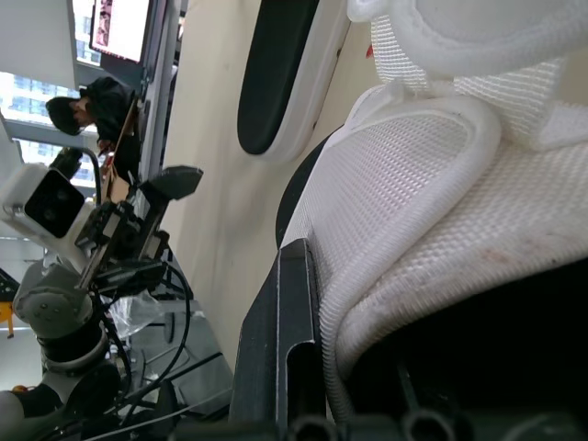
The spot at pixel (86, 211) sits 0.268m from the camera.
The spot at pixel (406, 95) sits 0.097m from the camera.
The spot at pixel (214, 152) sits 0.389m from the camera.
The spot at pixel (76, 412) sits 0.374m from the camera.
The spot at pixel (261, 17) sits 0.248m from the camera.
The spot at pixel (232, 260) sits 0.309m from the camera.
